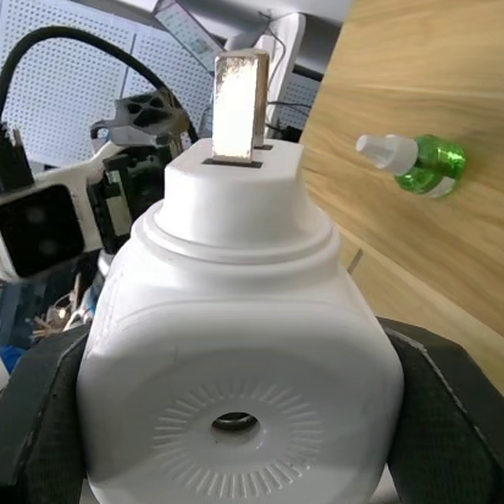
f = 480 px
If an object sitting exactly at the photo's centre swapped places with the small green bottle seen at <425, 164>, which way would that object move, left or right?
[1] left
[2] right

2

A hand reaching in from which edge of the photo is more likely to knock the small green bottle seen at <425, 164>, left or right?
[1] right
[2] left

1

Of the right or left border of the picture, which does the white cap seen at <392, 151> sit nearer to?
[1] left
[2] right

2

